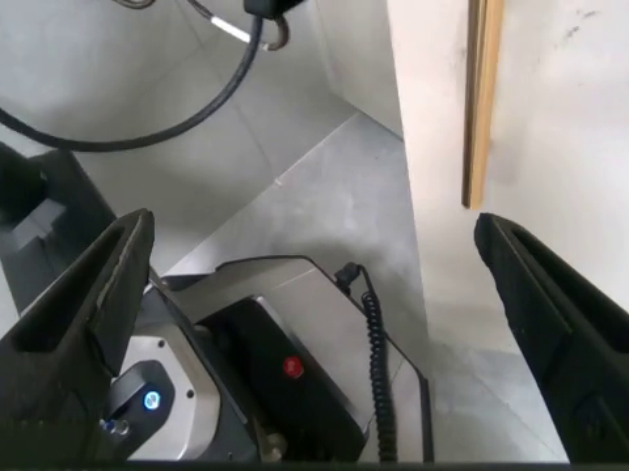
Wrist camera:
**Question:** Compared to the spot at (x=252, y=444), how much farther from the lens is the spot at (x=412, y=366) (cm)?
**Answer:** 27.7

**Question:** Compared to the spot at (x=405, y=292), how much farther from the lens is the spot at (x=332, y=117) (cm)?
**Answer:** 13.8

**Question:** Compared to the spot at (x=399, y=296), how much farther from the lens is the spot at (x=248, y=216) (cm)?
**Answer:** 20.6

